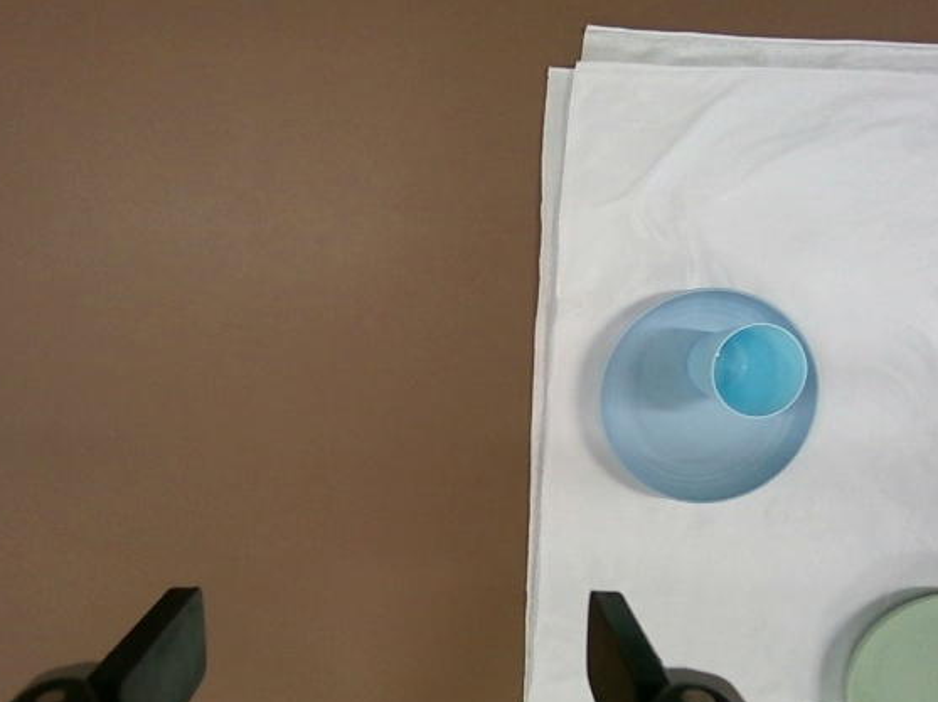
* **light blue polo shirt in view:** N
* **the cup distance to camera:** 0.568 m
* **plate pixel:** [659, 431]
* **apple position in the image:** Apple not found
